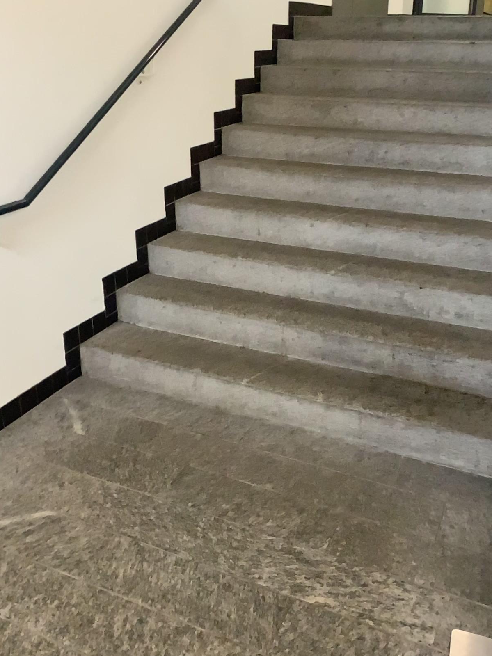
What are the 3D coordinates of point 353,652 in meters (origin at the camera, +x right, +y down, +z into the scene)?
(0.28, 0.84, 1.73)

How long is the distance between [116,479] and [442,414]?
1233mm

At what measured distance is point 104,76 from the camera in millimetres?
2848

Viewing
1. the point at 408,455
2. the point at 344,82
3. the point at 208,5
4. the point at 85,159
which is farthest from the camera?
the point at 344,82

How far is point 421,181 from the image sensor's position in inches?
134

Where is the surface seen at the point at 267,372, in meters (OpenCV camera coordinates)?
(0.09, 0.19, 2.80)

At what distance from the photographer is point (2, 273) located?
98.6 inches

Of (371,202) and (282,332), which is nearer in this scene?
(282,332)

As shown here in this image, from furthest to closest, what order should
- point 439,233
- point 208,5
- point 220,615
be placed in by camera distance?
point 208,5 → point 439,233 → point 220,615

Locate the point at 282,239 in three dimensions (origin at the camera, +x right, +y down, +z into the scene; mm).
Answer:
(185, -445, 3292)

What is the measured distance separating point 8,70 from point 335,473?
188 cm

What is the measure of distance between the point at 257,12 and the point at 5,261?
2.72m

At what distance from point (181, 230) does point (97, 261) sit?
605 millimetres

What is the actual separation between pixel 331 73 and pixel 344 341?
2282mm

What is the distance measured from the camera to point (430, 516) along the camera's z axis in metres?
2.19

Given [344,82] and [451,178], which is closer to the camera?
[451,178]

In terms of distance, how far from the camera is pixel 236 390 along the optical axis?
2748 millimetres

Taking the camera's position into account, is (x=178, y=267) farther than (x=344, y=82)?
No

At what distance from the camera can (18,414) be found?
8.91ft

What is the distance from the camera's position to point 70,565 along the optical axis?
1995mm

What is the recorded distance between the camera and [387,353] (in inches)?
108

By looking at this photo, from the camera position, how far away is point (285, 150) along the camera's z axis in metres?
3.78

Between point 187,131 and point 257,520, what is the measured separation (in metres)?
2.30
